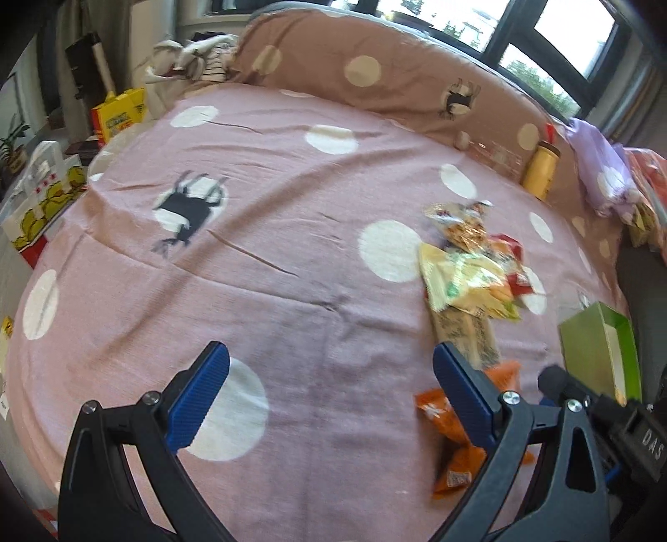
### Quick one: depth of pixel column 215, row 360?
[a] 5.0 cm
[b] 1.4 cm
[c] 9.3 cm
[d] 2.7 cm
[c]

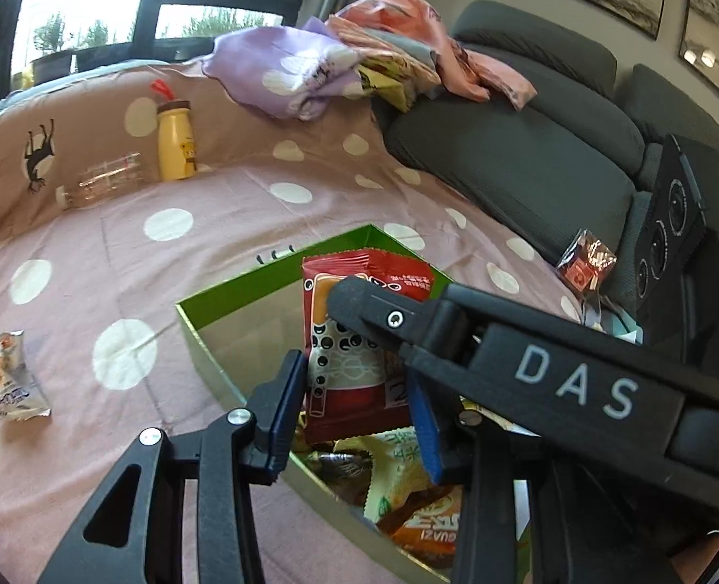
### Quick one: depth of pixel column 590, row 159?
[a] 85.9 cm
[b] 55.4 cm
[b]

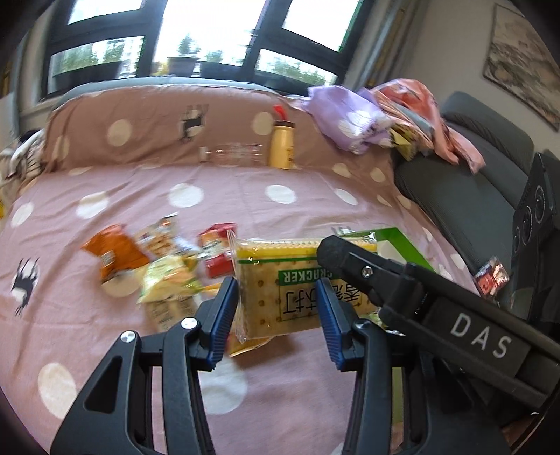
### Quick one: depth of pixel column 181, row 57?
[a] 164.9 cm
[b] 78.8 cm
[b]

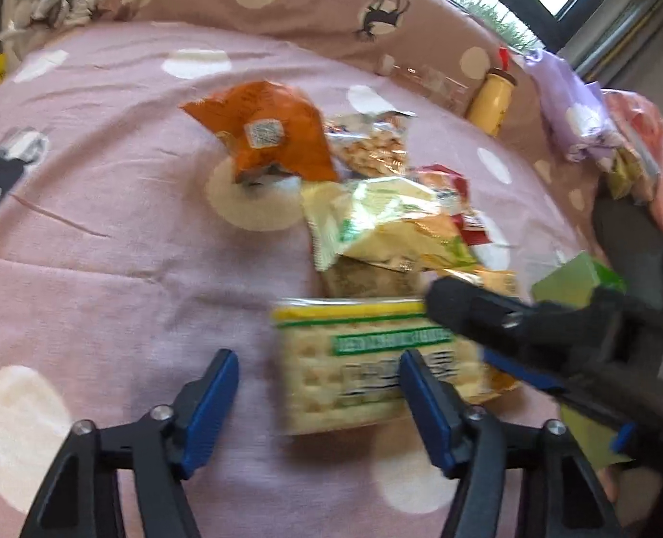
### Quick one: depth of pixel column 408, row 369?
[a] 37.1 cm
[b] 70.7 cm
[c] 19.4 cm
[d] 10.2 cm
[d]

